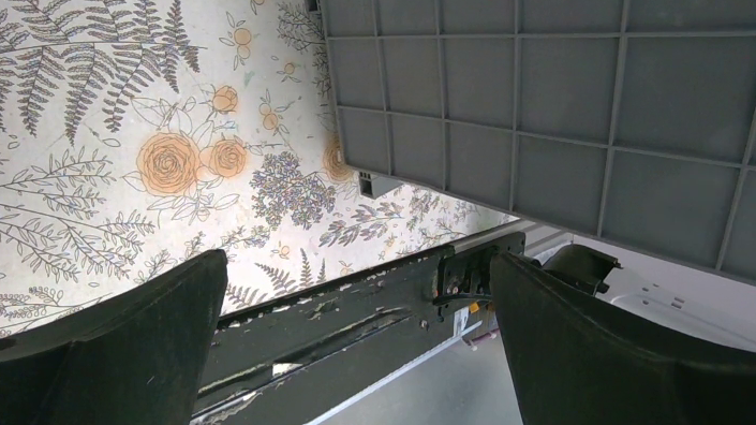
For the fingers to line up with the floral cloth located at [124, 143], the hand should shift 14.0 centimetres to the left.
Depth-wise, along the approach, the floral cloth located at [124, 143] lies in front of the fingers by 11.7 centimetres.
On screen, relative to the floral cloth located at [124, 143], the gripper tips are lower.
